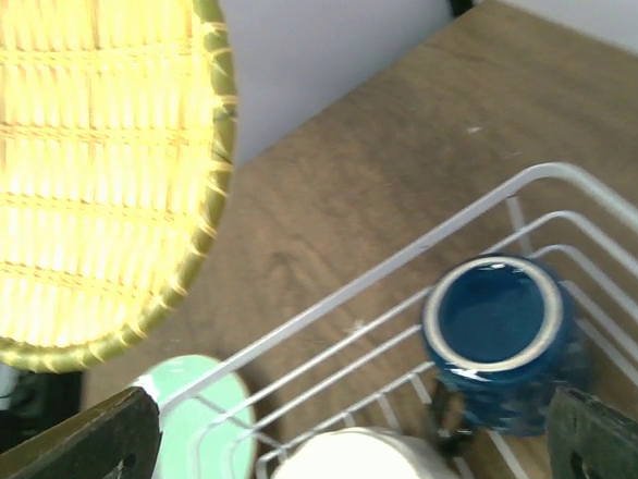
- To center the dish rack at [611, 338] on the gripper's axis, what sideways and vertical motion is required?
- 17.8 cm to the right, then 9.8 cm down
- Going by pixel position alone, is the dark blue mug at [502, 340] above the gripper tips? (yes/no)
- Yes
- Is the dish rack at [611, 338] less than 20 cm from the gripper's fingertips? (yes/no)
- No
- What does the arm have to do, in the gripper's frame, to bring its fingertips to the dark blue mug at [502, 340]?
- 7.8 cm to the right, then 5.8 cm down, then 11.0 cm forward
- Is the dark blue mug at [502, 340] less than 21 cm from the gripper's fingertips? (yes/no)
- Yes
